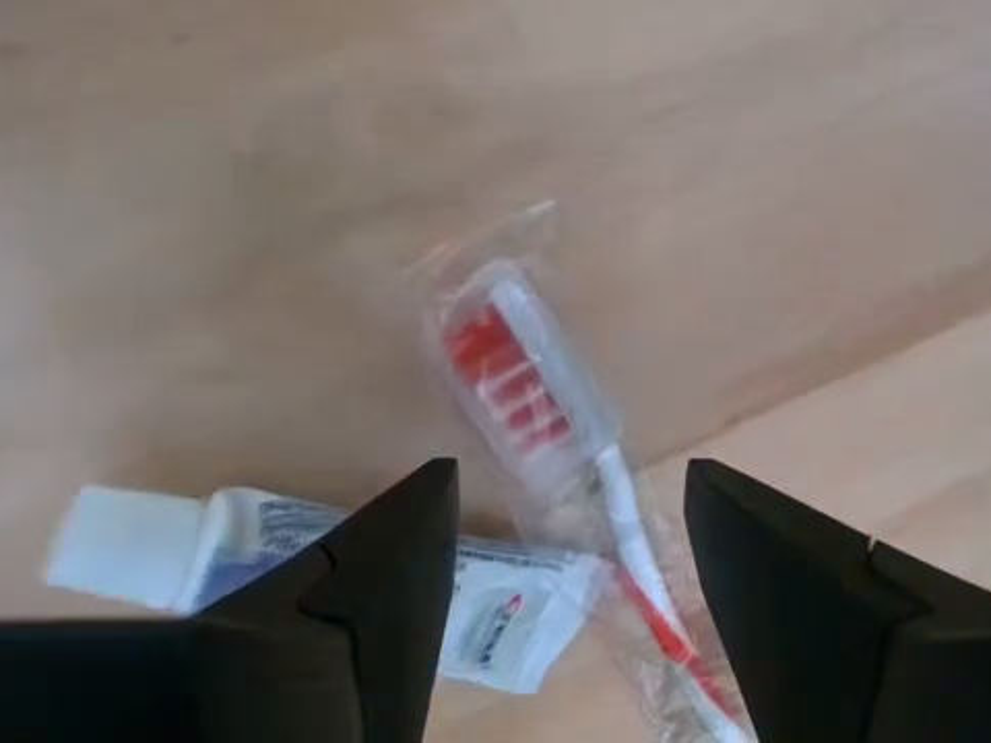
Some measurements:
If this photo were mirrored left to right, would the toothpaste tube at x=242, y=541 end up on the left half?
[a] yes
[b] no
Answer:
[b]
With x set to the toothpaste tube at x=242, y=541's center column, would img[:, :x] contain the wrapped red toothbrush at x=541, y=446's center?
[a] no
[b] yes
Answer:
[a]
